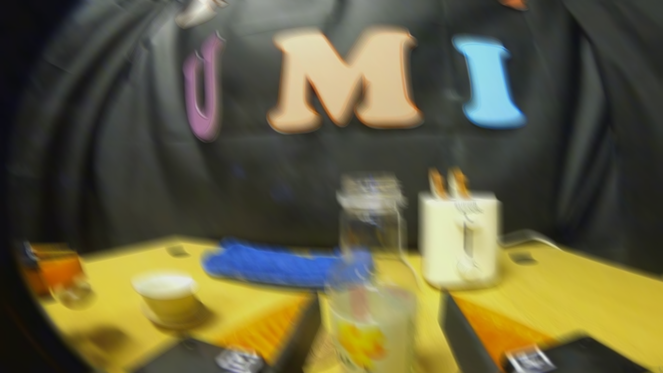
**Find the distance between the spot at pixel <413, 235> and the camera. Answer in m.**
0.613 metres

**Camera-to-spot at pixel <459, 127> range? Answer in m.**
0.565 metres

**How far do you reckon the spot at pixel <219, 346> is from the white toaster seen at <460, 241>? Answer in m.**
0.380 metres

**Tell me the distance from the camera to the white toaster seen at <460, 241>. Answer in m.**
0.359 metres

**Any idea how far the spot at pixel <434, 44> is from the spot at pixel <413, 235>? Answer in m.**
0.607 metres

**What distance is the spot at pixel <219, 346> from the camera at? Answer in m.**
0.079 metres

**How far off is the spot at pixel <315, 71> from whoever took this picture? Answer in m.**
0.631 metres

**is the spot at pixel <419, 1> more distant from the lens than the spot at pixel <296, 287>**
yes

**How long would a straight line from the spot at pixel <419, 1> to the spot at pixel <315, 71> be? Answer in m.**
0.440 metres

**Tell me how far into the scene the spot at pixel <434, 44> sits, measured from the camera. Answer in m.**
0.567 metres

